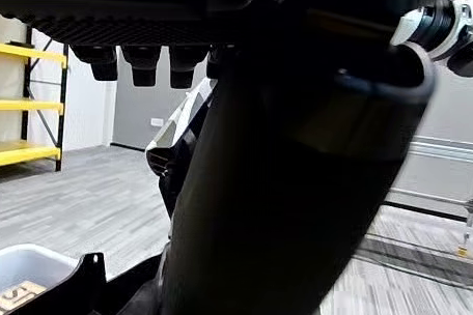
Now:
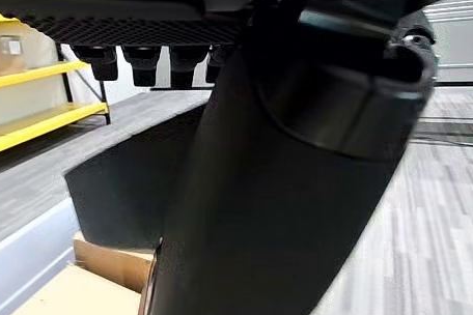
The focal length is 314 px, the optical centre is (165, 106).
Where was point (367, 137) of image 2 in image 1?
on the gripper
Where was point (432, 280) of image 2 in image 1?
out of view
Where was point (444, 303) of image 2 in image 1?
out of view
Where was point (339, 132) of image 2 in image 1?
on the gripper
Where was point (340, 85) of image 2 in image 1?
on the gripper
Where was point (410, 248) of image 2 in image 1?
out of view
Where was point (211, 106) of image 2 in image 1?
on the gripper
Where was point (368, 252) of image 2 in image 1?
out of view
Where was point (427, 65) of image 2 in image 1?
on the gripper
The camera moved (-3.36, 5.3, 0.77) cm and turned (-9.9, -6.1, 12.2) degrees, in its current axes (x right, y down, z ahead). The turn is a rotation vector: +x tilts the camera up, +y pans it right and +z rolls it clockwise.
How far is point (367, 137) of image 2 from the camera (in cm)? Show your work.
Match in image 1: it moves with the camera, so can't triangulate
Depth ≈ 5.6 cm
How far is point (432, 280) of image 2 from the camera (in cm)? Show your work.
Match in image 1: out of view, so can't triangulate
Depth ≈ 75.7 cm
